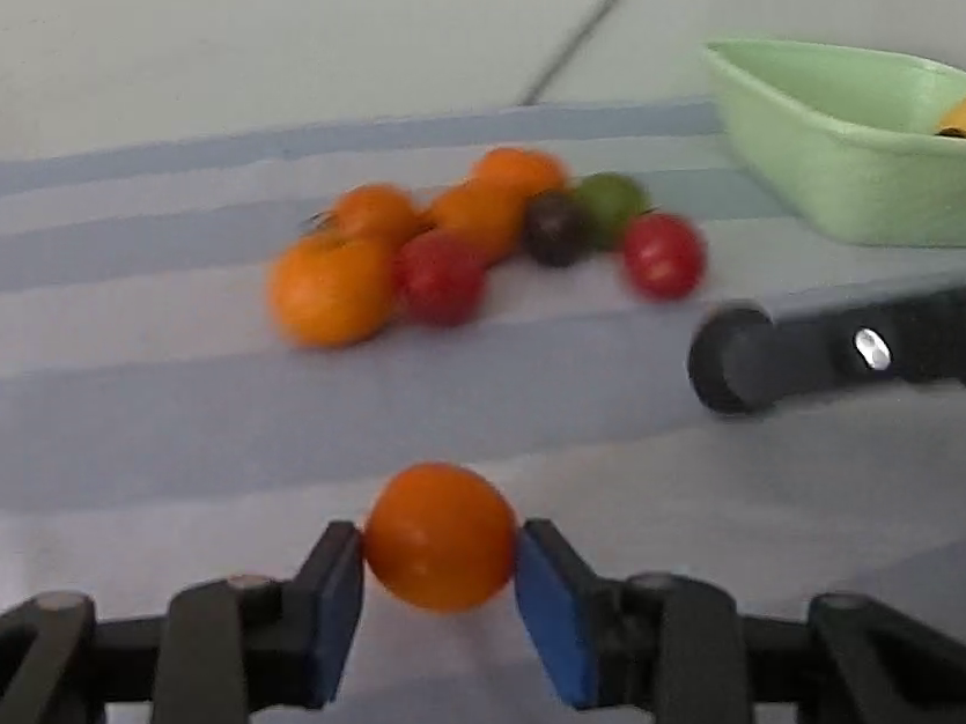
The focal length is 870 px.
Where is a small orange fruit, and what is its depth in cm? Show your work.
Location: (440, 537)
Edge pixels: (379, 498), (509, 578)
Apparent size = sqrt((509 - 379)^2 + (578 - 498)^2) = 153 px
True size: about 2.7 cm
Distance from the camera = focal length * true size / apparent size = 870 * 2.7 / 153 = 15.4 cm
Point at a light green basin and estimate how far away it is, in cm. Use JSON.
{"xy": [892, 165], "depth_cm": 29.4}
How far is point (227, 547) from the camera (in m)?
0.188
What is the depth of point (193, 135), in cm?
45.5
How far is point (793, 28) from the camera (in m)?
0.525
